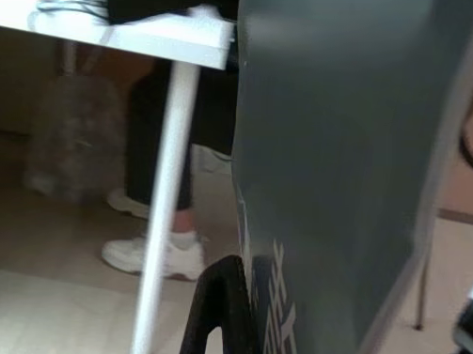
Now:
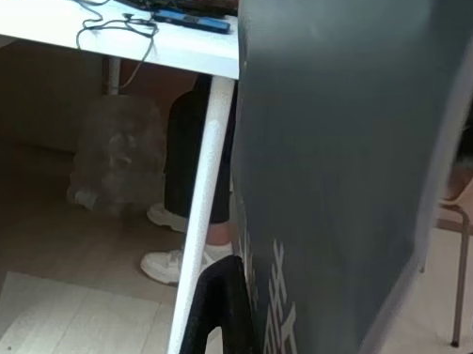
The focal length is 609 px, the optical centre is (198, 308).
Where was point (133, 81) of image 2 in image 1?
[90, 64]
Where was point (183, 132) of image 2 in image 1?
[144, 117]
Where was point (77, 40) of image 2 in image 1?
[30, 22]
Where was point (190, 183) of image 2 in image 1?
[151, 168]
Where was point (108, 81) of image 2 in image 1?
[63, 62]
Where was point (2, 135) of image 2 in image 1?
out of view
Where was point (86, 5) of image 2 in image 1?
out of view
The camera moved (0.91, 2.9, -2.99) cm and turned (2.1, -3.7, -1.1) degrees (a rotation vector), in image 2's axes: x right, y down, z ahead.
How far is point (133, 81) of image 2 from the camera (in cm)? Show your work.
Same point in image 1: (90, 64)
Lens distortion: small
With the camera's turn undone = (90, 64) rotated by (-2.1, 3.7, 1.1) degrees = (136, 90)
Disparity in y = 90 - 81 = 9 px, too small to triangulate
Depth by eye ≈ 189.3 cm
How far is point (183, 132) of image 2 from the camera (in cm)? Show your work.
Same point in image 1: (144, 117)
Lens distortion: small
With the camera's turn undone = (144, 117) rotated by (-2.1, 3.7, 1.1) degrees = (187, 141)
Disparity in y = 141 - 132 = 9 px, too small to triangulate
Depth by eye ≈ 141.3 cm
